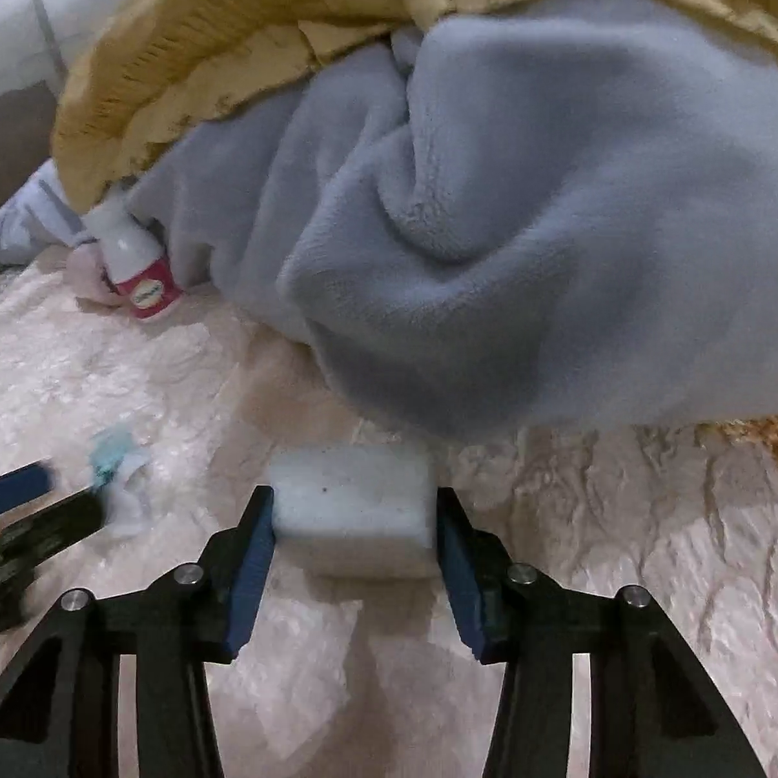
Not the pixel distance, the real one: how far is the white foam block at (355, 511) from the grey blanket at (581, 208)? Answer in a sentence. -> It's about 8.8 cm.
Before I do anything, I need to know how wide the white foam block is. Tell me briefly. -> 4.5 cm
Compare the depth of the grey blanket and the white foam block. Which is farther? Tell me briefly. -> Farther: the white foam block
